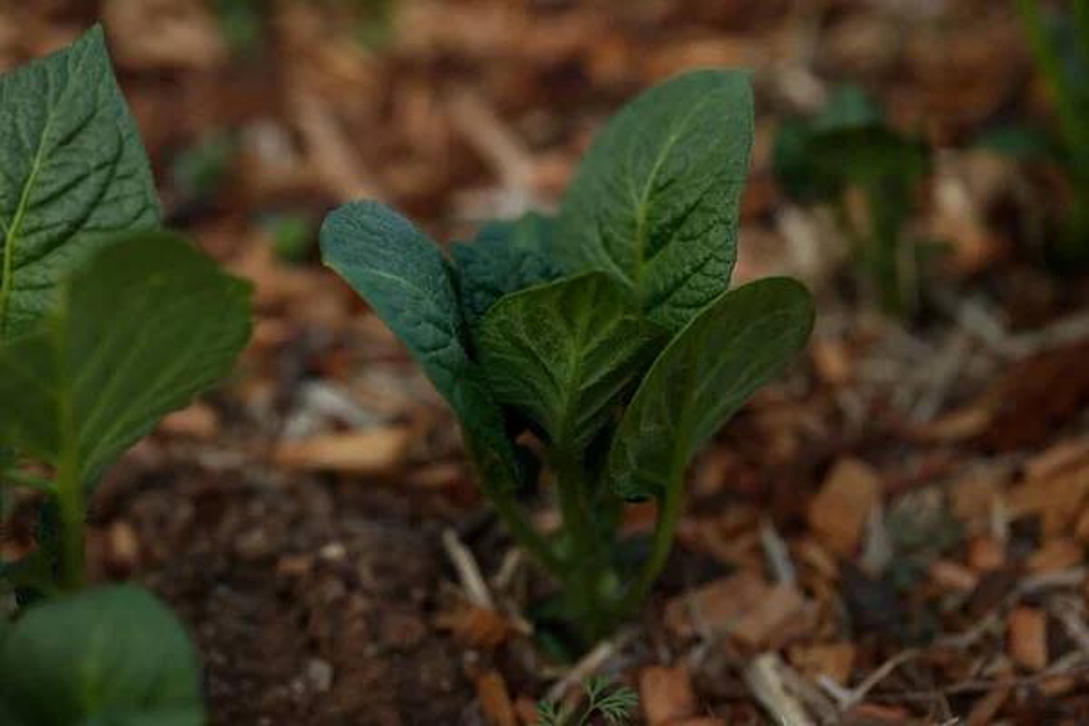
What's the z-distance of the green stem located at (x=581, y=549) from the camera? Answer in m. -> About 0.416m from the camera.
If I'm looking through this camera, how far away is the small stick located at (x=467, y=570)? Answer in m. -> Depth: 0.456m.
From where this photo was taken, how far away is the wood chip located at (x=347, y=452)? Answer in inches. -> The depth is 19.9in.
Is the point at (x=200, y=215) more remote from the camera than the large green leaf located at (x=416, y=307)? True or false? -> true
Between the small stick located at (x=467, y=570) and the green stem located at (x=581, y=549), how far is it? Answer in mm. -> About 49mm.
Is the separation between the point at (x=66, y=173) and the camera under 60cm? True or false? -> true
